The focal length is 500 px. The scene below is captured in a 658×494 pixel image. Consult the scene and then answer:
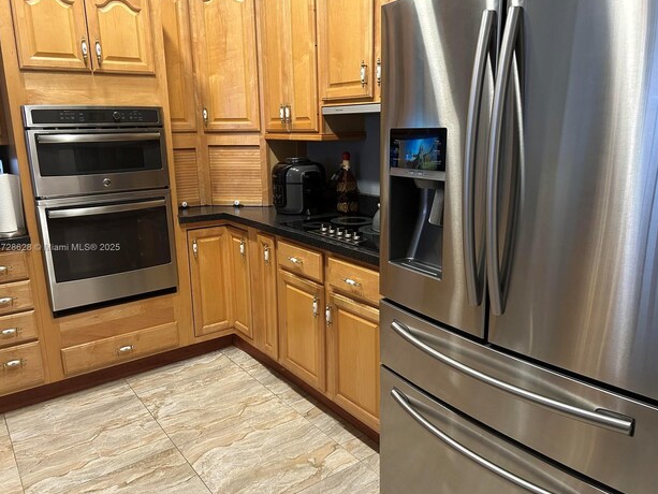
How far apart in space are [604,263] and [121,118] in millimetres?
2380

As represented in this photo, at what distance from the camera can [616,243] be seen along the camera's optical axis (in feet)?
3.30

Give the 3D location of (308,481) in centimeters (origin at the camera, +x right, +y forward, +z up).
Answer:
(-8, 205, -96)

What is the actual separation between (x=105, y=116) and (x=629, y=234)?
7.95ft

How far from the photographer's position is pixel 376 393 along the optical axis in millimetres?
2111

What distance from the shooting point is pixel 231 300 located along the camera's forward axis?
10.3 ft

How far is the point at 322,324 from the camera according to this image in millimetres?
2353

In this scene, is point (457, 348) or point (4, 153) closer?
point (457, 348)

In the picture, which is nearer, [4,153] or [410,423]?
[410,423]

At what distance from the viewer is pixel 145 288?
2838 millimetres

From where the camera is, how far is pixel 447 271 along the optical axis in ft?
4.53

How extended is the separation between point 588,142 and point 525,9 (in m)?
0.32

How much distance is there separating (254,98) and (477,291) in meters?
2.19

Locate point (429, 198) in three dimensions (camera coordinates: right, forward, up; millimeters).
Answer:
(314, 1569, 152)

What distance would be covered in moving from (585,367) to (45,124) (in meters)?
2.47

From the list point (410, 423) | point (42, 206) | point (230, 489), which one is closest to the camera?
point (410, 423)

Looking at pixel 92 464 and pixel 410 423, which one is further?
pixel 92 464

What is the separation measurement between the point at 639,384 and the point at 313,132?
1.98 m

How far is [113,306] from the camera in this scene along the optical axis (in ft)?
9.07

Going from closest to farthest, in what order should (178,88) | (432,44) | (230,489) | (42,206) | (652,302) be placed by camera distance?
(652,302) < (432,44) < (230,489) < (42,206) < (178,88)

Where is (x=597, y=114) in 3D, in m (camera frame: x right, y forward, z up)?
(0.53, 1.00, 0.26)

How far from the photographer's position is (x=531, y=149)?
3.66ft

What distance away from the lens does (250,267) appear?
2.87m
